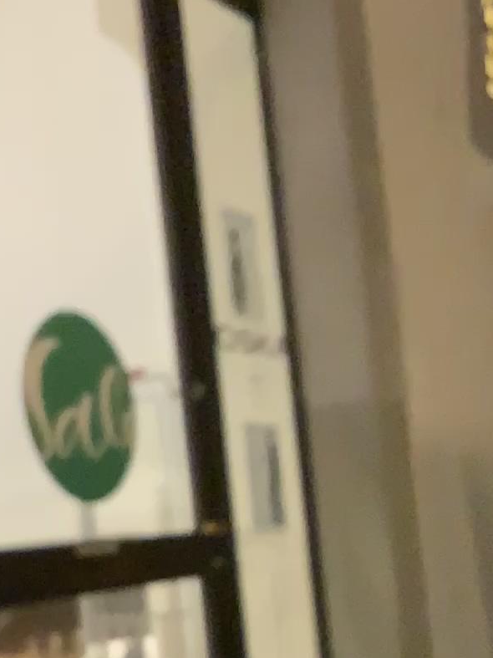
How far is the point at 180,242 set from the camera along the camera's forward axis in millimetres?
3290

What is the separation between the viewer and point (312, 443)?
3.62 metres

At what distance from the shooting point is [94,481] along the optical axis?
272 cm

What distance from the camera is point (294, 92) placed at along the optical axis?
3.76m

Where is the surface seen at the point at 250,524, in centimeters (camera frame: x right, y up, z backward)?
(1, -53, -361)

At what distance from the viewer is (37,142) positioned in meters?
4.79

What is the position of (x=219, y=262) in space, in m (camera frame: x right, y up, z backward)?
(-0.08, 0.18, -3.81)

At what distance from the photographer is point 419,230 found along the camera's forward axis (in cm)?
410

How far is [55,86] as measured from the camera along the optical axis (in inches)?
189

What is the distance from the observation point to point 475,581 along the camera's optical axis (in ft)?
13.9

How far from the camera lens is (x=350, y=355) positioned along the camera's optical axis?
364 cm
